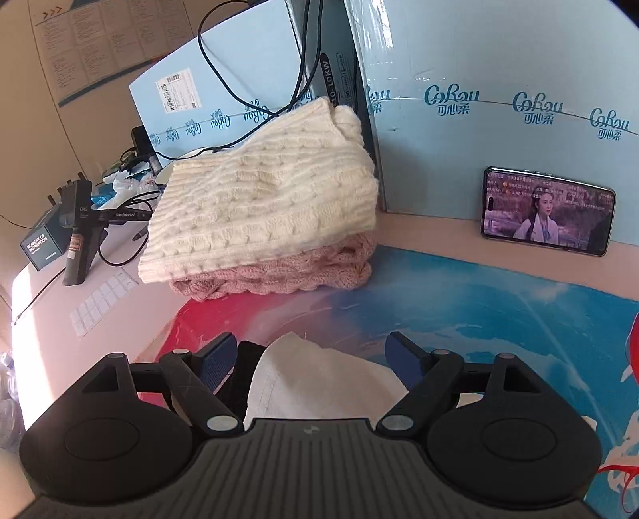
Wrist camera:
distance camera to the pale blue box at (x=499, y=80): 19.1 cm
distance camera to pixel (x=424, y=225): 32.0 cm
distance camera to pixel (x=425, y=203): 32.1 cm
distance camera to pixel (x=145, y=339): 28.1 cm
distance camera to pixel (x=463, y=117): 23.4 cm
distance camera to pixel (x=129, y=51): 138.2 cm
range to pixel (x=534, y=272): 22.8 cm
